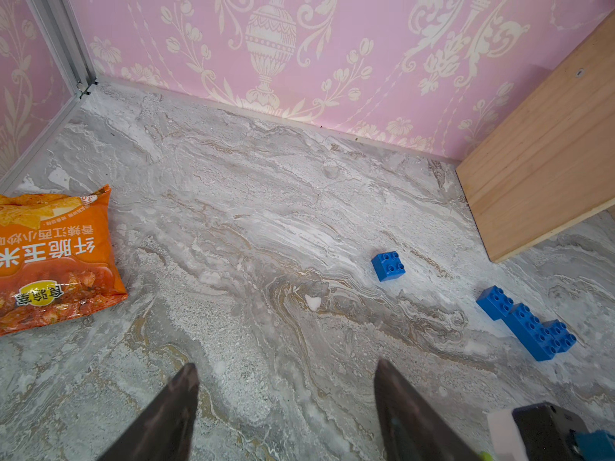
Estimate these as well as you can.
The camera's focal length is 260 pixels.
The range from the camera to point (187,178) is 0.365 meters.
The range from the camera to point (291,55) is 0.432 meters.
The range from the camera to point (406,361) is 0.326 meters.
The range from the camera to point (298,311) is 0.317 meters.
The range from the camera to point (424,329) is 0.355 meters.
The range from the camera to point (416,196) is 0.486 meters.
